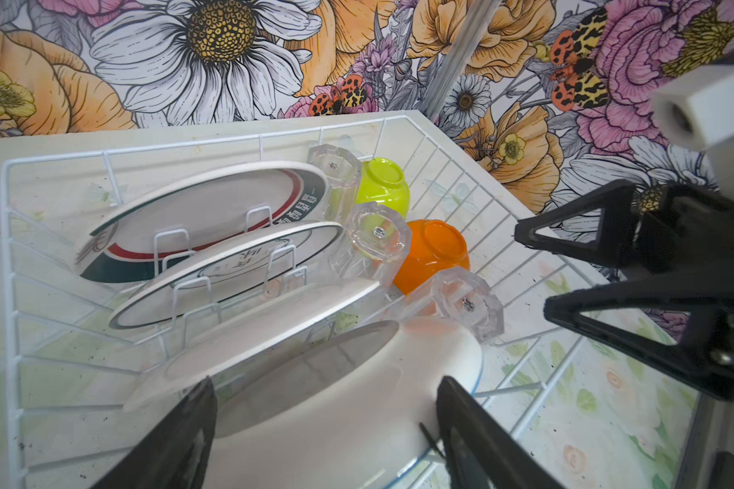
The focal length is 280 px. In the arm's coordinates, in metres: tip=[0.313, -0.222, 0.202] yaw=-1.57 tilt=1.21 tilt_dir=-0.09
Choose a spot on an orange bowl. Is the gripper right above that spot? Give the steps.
Orange bowl: pixel (438, 250)
Going straight down, the gripper lands at: (270, 462)
Gap right in the picture: about 0.162 m
Gap up in the picture: about 0.178 m
Picture right, in the arm's axes = (cos(yaw), sin(yaw)) = (cos(-1.57), sin(-1.57)) = (0.001, -1.000)
Picture up, in the arm's axes = (-sin(yaw), cos(yaw)) = (1.000, 0.001)
Move = gap right * picture right + gap up * picture up = 0.162 * (0.001, -1.000) + 0.178 * (1.000, 0.001) = (0.178, -0.162) m
Target = tip + move = (0.313, -0.222) + (0.178, -0.162) = (0.491, -0.384) m
Length of the move = sqrt(0.178^2 + (-0.162)^2) = 0.241 m
Lined up (within 0.02 m)? 0.241 >= 0.02, so no
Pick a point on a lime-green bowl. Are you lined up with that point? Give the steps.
Lime-green bowl: pixel (383, 185)
Going straight down, the gripper lands at: (270, 462)
Gap right in the picture: about 0.107 m
Gap up in the picture: about 0.271 m
Picture right, in the arm's axes = (cos(yaw), sin(yaw)) = (cos(-1.57), sin(-1.57)) = (0.001, -1.000)
Picture up, in the arm's axes = (-sin(yaw), cos(yaw)) = (1.000, 0.001)
Move = gap right * picture right + gap up * picture up = 0.107 * (0.001, -1.000) + 0.271 * (1.000, 0.001) = (0.271, -0.107) m
Target = tip + move = (0.313, -0.222) + (0.271, -0.107) = (0.584, -0.329) m
Length of the move = sqrt(0.271^2 + (-0.107)^2) = 0.291 m
Lined up (within 0.02 m)? 0.291 >= 0.02, so no
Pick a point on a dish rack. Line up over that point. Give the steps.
Dish rack: pixel (61, 342)
Going straight down, the gripper lands at: (270, 462)
Gap right in the picture: about -0.192 m
Gap up in the picture: about 0.077 m
Picture right, in the arm's axes = (cos(yaw), sin(yaw)) = (cos(-1.57), sin(-1.57)) = (0.001, -1.000)
Picture up, in the arm's axes = (-sin(yaw), cos(yaw)) = (1.000, 0.001)
Move = gap right * picture right + gap up * picture up = -0.192 * (0.001, -1.000) + 0.077 * (1.000, 0.001) = (0.077, 0.192) m
Target = tip + move = (0.313, -0.222) + (0.077, 0.192) = (0.390, -0.030) m
Length of the move = sqrt(0.077^2 + 0.192^2) = 0.207 m
Lined up to begin with (within 0.02 m)? 0.207 >= 0.02, so no
